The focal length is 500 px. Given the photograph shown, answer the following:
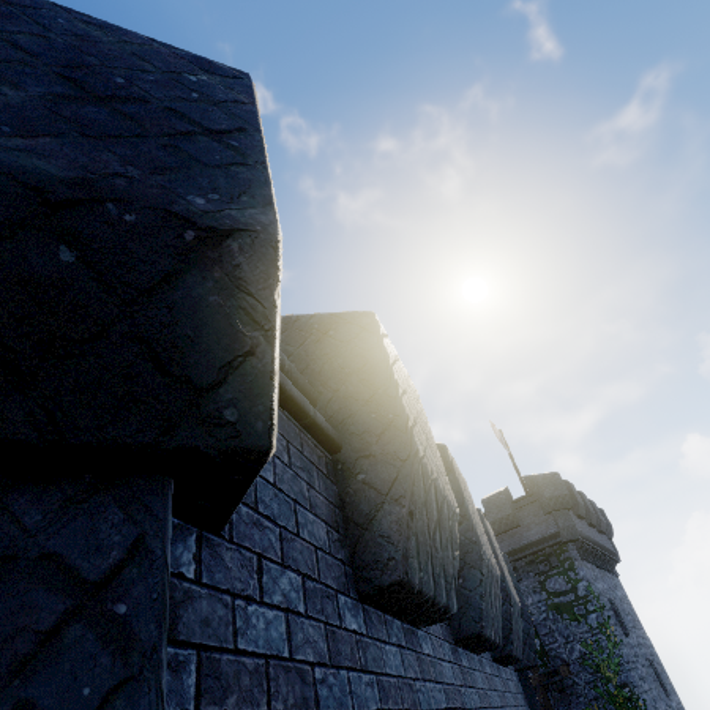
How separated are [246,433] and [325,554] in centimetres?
141

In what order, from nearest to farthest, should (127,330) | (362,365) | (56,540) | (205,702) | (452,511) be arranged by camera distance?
(56,540), (127,330), (205,702), (362,365), (452,511)

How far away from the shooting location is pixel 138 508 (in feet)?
4.00

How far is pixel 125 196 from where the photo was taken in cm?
135

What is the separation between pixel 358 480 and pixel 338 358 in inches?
34.6

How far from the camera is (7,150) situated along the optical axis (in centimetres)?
126

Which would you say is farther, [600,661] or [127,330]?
[600,661]

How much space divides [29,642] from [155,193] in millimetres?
1057

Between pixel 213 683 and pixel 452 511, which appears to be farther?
pixel 452 511

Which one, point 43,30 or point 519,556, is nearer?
point 43,30

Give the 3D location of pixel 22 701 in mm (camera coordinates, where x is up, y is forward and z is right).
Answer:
(-589, 954, -570)

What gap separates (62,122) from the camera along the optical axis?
1422 mm

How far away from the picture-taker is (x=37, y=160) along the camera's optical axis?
1.28 meters

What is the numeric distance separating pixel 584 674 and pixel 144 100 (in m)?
27.9

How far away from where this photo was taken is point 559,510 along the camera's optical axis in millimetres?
25649

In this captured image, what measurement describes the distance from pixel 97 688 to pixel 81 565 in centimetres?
22

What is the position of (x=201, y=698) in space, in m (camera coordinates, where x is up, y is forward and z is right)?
(-0.84, 1.36, -0.38)

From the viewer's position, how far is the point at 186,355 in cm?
131

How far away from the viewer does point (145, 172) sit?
1.44 metres

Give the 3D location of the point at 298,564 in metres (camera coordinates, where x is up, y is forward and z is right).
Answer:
(-0.85, 2.19, -0.23)

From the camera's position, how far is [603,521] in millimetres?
31529

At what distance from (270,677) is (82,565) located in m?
0.87

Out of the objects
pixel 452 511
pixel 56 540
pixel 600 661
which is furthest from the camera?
pixel 600 661
